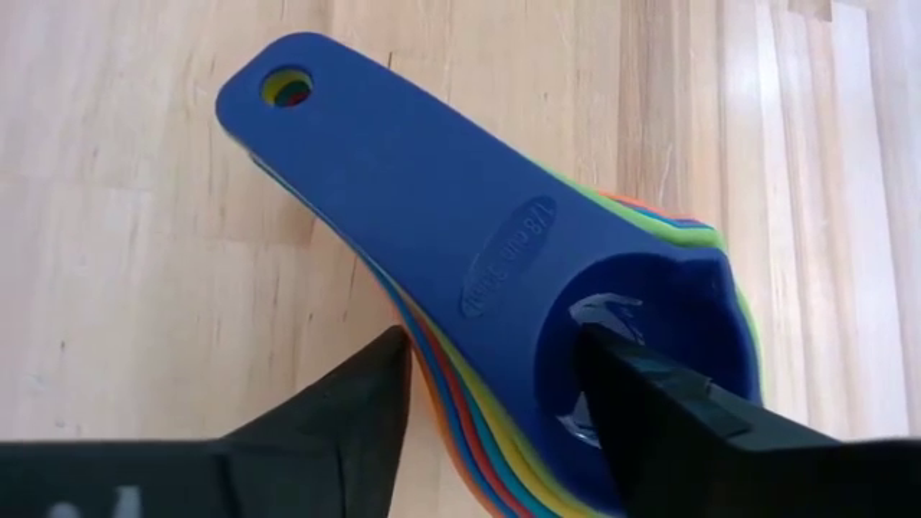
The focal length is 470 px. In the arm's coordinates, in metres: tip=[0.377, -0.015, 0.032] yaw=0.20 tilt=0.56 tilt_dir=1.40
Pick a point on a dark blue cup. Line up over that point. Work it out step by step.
Dark blue cup: at (474, 259)
Spot straight below the gripper: (500, 341)
Error right in the picture ≈ -0.014 m
Error up in the picture ≈ 0.014 m
Picture right, in the arm's axes = (cos(yaw), sin(yaw)) = (cos(0.20), sin(0.20)) = (0.980, 0.199)
Picture up, in the arm's axes = (-sin(yaw), cos(yaw)) = (-0.199, 0.980)
Move = error right · picture right + error up · picture up = -0.014 · (0.980, 0.199) + 0.014 · (-0.199, 0.980) = (-0.017, 0.011) m
Goal = tip + move = (0.377, -0.015) + (-0.017, 0.011) = (0.360, -0.004) m
Length of the move = √((-0.017)² + 0.011²) = 0.02025 m
Lined up before the move (within 0.02 m)? 0.02025 ≥ 0.02, so no
